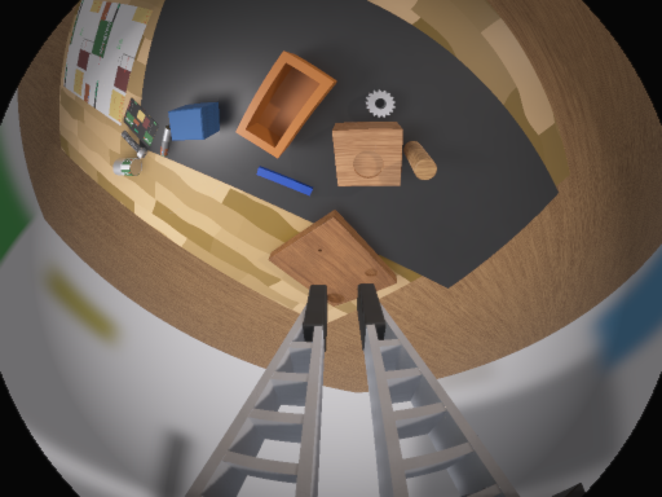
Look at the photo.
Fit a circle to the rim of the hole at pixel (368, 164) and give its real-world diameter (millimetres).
33
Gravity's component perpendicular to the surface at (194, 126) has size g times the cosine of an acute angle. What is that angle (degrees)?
1
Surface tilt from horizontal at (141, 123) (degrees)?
0
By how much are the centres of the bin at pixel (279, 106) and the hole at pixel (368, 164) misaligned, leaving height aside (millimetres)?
110
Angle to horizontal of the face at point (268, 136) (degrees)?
86
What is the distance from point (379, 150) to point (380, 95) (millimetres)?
62
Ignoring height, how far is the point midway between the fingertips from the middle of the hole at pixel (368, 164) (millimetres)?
18
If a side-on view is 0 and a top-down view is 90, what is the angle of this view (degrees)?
45
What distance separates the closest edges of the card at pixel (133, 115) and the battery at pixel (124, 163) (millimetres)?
34
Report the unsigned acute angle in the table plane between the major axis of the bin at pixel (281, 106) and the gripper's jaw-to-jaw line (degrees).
51
